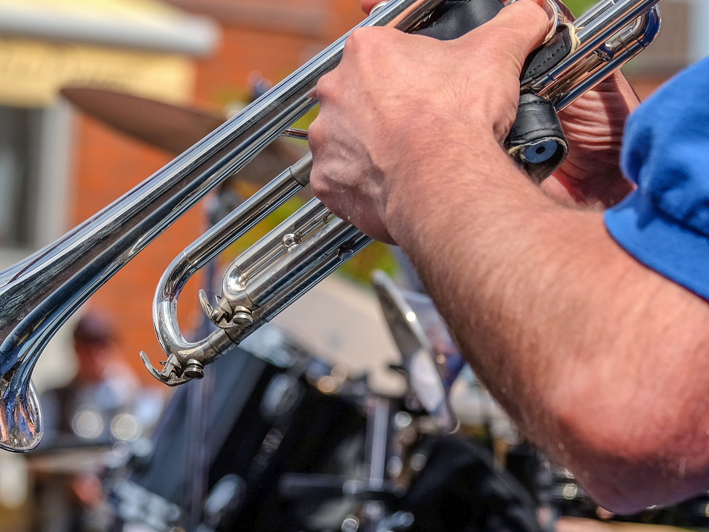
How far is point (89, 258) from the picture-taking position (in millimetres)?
1289

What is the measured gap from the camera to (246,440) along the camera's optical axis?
336 cm

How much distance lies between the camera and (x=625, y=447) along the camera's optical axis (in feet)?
2.54

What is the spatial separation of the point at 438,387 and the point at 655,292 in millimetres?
1804

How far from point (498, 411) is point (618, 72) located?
5.90 feet

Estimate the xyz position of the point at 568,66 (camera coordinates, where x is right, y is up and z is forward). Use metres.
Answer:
(0.17, 0.16, 1.05)

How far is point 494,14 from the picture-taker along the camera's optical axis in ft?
3.62

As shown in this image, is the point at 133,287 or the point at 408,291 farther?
the point at 133,287

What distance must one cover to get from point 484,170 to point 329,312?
290 cm

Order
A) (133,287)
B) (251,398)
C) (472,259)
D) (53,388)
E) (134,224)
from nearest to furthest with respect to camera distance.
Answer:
1. (472,259)
2. (134,224)
3. (251,398)
4. (53,388)
5. (133,287)

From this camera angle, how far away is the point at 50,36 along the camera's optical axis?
14.1 feet

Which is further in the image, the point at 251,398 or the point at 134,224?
the point at 251,398

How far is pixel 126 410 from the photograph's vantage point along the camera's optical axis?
5997 millimetres

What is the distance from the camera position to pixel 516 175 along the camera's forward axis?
89 cm

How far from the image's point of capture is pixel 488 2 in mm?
1128

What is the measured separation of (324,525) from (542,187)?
2.27m

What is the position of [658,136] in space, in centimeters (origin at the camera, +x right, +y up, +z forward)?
(18, 8, 78)

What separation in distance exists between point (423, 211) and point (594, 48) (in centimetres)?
32

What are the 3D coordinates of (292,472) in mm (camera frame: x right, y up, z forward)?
(-159, -529, 3335)

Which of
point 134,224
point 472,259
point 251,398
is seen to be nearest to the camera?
point 472,259

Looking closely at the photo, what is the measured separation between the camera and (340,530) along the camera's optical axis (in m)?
3.02

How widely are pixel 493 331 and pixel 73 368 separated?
6811mm

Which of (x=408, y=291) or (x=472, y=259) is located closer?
(x=472, y=259)
